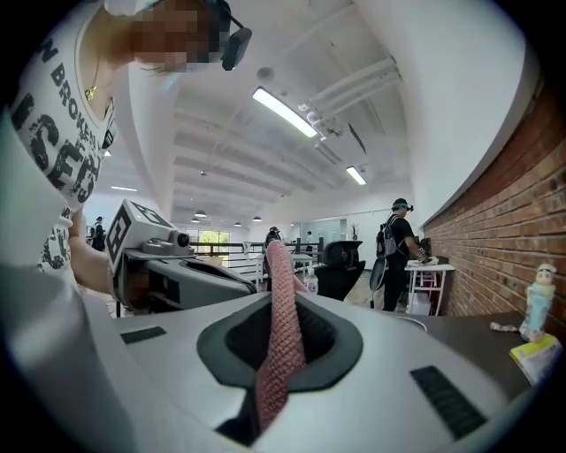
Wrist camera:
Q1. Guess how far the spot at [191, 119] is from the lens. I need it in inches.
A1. 68.7 inches

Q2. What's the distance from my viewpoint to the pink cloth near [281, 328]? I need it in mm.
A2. 70 millimetres

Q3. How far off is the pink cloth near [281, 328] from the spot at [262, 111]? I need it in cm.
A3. 293.9 centimetres

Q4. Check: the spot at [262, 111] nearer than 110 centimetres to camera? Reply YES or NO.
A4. NO

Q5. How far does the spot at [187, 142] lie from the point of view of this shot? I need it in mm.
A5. 2565 millimetres

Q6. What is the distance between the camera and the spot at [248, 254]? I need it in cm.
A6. 321.7 centimetres

